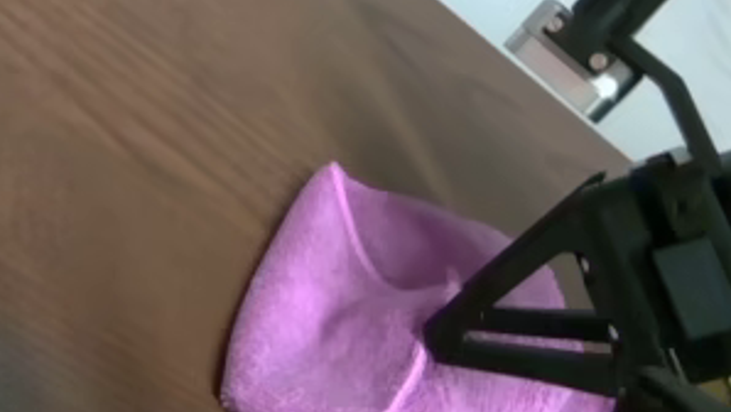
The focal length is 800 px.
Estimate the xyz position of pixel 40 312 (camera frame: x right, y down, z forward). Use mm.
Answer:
(-104, 35, 246)

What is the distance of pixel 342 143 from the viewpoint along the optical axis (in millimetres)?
432

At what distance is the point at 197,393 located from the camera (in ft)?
0.912

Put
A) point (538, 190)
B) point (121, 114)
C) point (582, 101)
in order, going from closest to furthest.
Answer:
1. point (582, 101)
2. point (121, 114)
3. point (538, 190)

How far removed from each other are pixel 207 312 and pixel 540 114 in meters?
0.444

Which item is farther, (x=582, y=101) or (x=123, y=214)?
(x=123, y=214)

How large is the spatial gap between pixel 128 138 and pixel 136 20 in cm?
7.4

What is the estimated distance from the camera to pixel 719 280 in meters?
0.237

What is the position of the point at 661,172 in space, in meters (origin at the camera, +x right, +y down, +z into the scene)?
(0.081, -0.010, 0.240)

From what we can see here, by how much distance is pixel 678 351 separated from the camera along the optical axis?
248mm

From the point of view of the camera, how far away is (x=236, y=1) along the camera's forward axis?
0.431 metres

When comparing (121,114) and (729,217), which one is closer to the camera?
(729,217)

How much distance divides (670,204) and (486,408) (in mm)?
121

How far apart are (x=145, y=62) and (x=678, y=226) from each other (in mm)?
224

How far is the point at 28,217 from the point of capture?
0.260m

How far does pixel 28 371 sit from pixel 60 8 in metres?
0.165

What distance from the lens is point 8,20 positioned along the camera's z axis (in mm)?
298

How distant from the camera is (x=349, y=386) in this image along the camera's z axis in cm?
29.5

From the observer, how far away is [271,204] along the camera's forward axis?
0.360 metres

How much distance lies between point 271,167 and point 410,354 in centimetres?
11.6

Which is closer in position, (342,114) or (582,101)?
(582,101)

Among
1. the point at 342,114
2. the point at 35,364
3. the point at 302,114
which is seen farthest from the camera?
the point at 342,114

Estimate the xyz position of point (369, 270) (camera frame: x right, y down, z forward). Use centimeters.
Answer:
(0.0, 2.8, 36.2)
